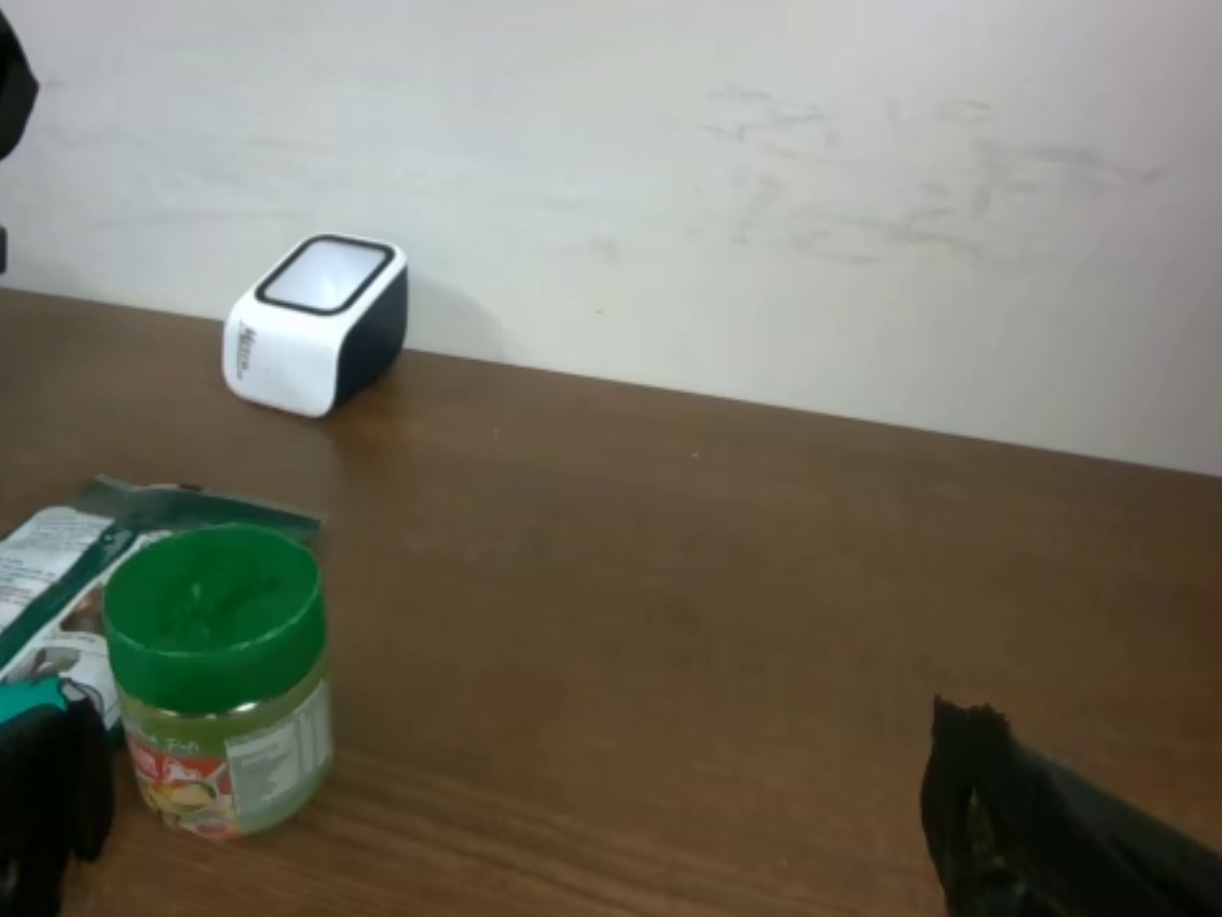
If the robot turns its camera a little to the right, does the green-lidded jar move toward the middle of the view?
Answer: No.
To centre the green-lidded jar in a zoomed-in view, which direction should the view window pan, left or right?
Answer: Left.
